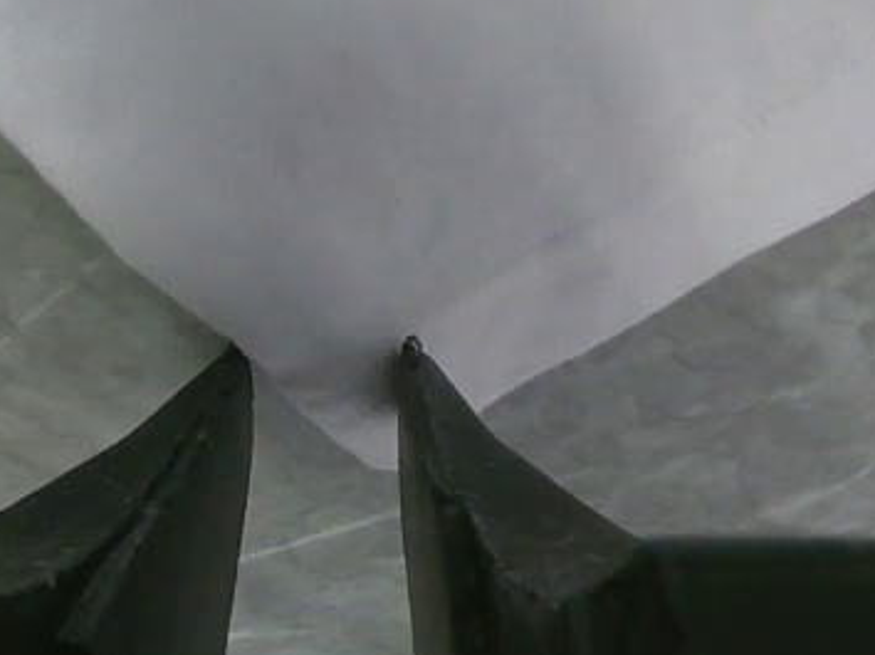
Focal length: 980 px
Q1. Is the white cloth at (453, 3) on the left or right of the gripper as seen in the photo?
A1. Right for the white cloth at (453, 3).

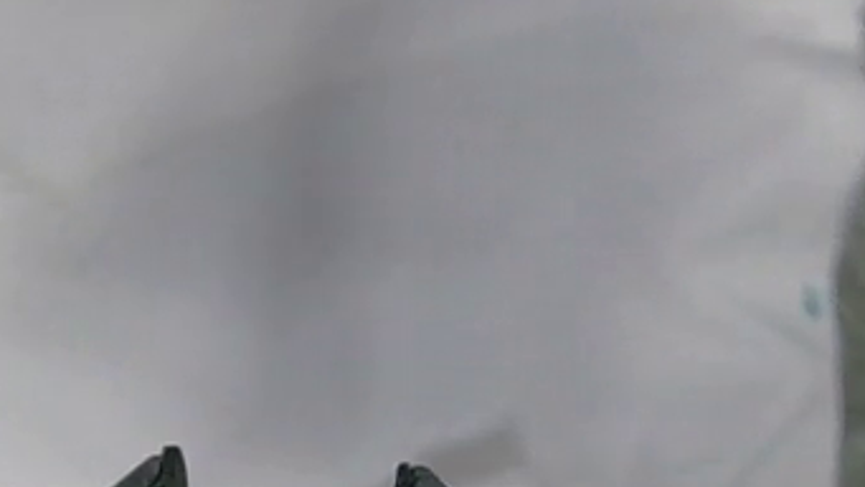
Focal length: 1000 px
Q2. Is the white cloth at (13, 120) on the left or right of the gripper as seen in the photo?
A2. Left for the white cloth at (13, 120).

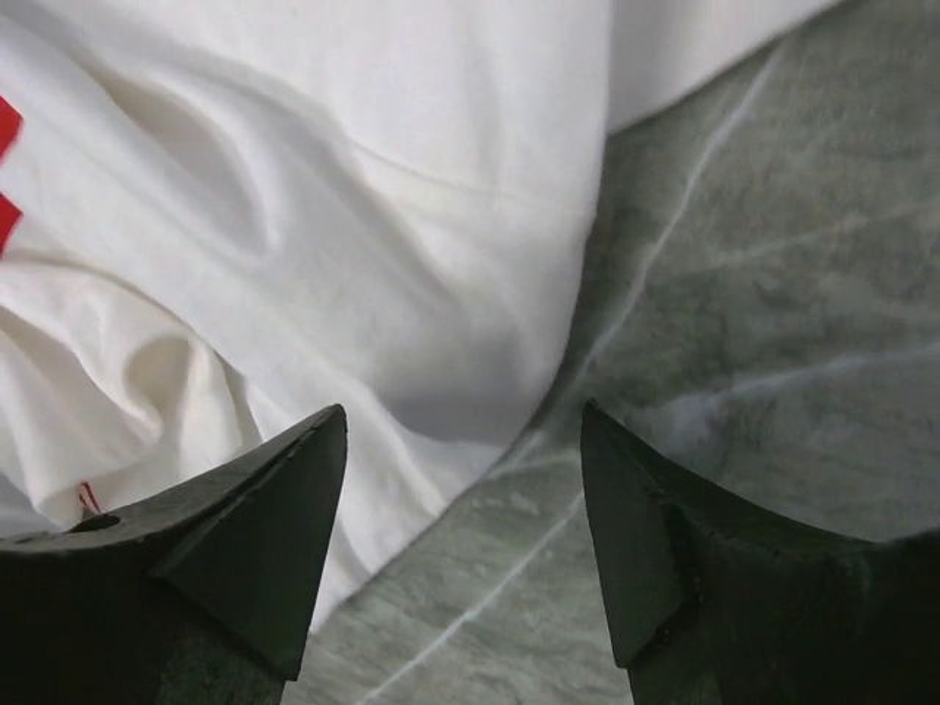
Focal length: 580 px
Q3. Is the white cloth at (295, 206) on the left or right of the gripper as seen in the photo?
A3. Left for the white cloth at (295, 206).

